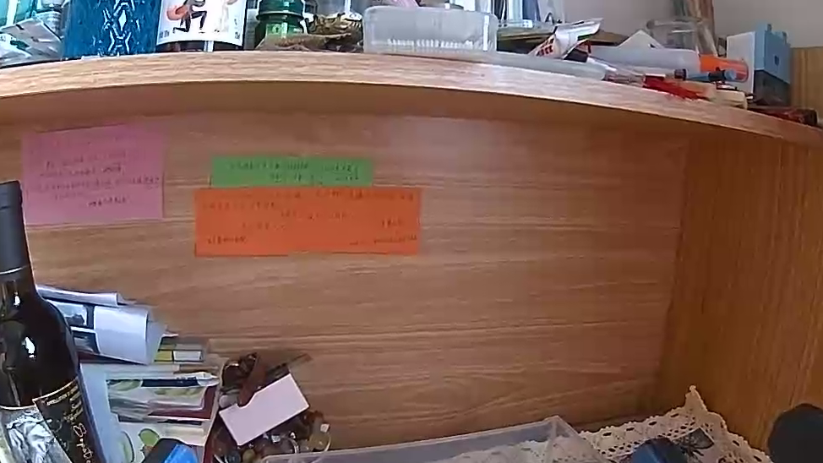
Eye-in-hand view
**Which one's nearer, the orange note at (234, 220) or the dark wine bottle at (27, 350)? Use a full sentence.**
In the depth comparison of the orange note at (234, 220) and the dark wine bottle at (27, 350), the closer one is the dark wine bottle.

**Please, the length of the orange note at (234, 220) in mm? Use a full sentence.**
The physical length of the orange note at (234, 220) comes to roughly 207 mm.

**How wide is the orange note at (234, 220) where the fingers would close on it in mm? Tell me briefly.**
The orange note at (234, 220) is roughly 59 mm across.

